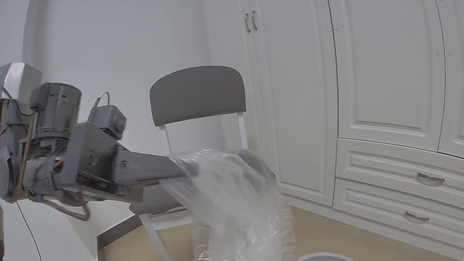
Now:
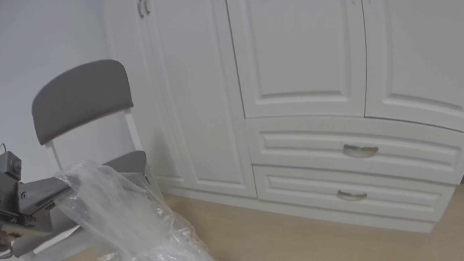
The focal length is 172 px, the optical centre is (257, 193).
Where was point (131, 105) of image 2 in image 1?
[244, 110]
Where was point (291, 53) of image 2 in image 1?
[385, 90]
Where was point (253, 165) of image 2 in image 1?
[336, 178]
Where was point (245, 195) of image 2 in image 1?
[321, 203]
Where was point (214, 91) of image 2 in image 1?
[314, 110]
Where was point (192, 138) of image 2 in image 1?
[283, 146]
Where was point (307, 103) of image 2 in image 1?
[393, 134]
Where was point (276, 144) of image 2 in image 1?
[360, 164]
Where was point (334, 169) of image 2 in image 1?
[405, 192]
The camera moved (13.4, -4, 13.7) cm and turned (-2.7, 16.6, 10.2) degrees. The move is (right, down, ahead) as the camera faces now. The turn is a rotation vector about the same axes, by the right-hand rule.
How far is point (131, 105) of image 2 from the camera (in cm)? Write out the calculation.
Match in image 1: (244, 110)
Lens distortion: too large to triangulate
Depth ≈ 47.8 cm
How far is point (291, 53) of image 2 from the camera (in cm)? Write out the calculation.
Match in image 1: (385, 90)
Lens distortion: too large to triangulate
Depth ≈ 41.8 cm
